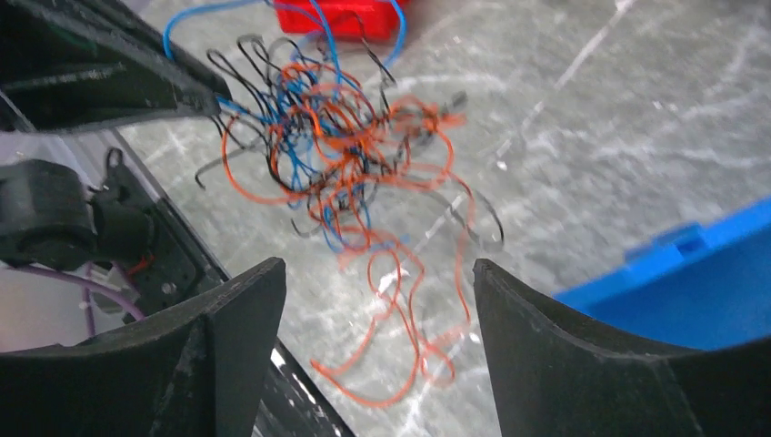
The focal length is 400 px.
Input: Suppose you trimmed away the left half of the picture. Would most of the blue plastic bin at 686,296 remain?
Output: yes
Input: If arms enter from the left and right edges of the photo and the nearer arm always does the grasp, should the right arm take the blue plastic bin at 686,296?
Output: yes
